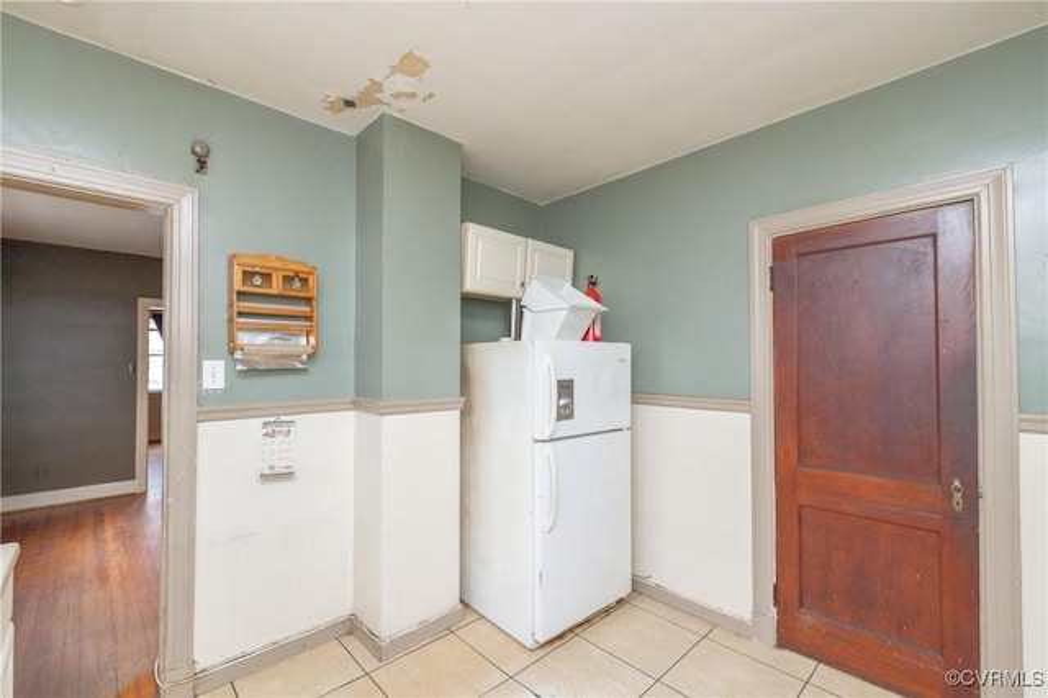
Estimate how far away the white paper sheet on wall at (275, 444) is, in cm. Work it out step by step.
Endpoints: (278, 418), (276, 476)
Actual size ≈ 26.7 cm
Apparent size = √((278 − 276)² + (476 − 418)²) = 58 px
Focal length ≈ 470 px
Depth = focal length × actual size ÷ apparent size = 470 × 26.7 ÷ 58 = 216.4 cm
